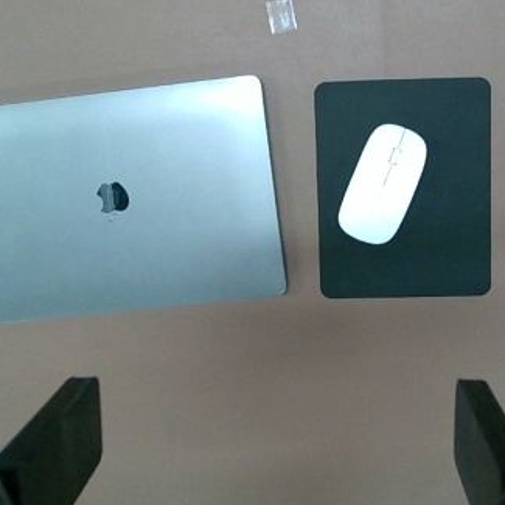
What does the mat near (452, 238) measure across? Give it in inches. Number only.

6.4

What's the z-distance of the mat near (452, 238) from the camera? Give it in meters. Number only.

0.569

